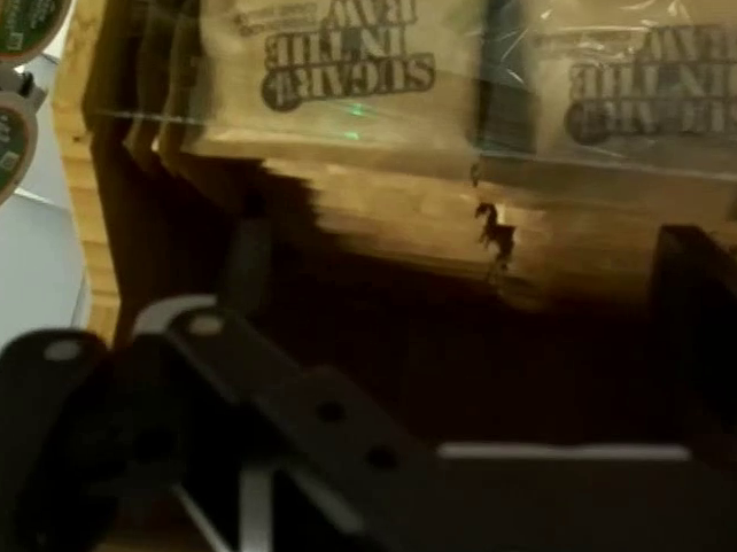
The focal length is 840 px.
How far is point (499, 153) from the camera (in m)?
0.170
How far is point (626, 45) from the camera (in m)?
0.165
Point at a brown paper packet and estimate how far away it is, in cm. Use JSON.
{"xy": [668, 43], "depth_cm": 16.4}
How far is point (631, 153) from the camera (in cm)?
16.5
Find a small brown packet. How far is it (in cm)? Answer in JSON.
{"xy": [341, 20], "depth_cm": 17.7}
